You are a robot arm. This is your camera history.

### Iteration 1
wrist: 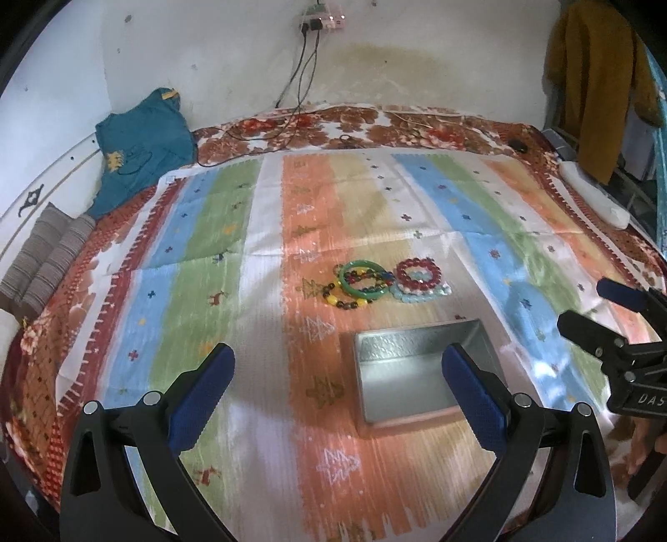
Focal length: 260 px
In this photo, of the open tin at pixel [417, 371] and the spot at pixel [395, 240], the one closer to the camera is the open tin at pixel [417, 371].

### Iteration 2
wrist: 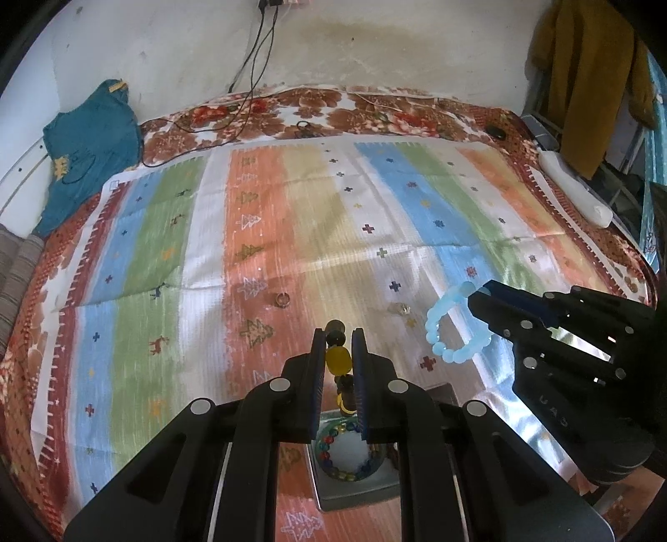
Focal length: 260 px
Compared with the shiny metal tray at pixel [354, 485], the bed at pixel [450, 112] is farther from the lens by 582 millimeters.

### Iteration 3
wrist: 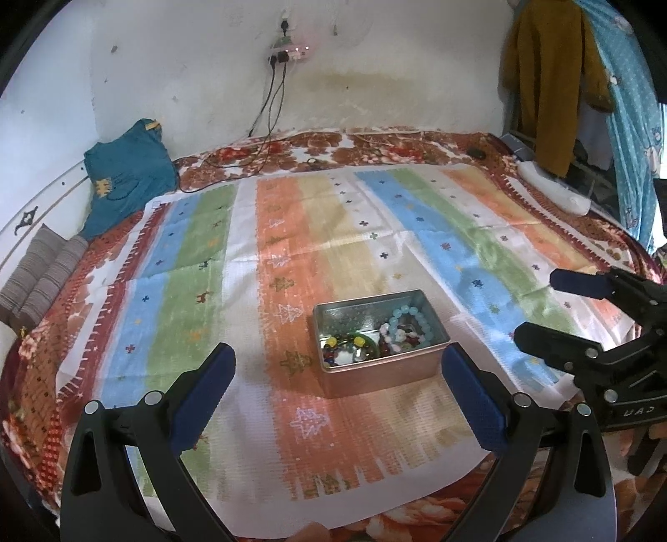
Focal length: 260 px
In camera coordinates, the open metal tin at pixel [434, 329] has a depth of 282 millimeters.
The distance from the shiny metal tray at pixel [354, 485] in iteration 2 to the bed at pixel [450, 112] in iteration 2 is 1104 millimeters.
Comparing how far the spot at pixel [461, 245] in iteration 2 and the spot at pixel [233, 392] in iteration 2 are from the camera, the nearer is the spot at pixel [233, 392] in iteration 2.
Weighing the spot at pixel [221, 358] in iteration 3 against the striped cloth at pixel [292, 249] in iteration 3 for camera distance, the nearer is the spot at pixel [221, 358] in iteration 3.
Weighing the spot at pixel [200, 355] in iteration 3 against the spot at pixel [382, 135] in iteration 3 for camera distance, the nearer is the spot at pixel [200, 355] in iteration 3.
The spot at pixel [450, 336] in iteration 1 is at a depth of 256 millimeters.
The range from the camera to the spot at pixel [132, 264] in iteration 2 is 329 millimeters.
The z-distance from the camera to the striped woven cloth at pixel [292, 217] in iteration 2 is 415 millimeters.
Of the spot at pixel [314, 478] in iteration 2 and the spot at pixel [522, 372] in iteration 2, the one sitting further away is the spot at pixel [314, 478] in iteration 2.
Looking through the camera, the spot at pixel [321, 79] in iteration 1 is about 775 millimeters away.
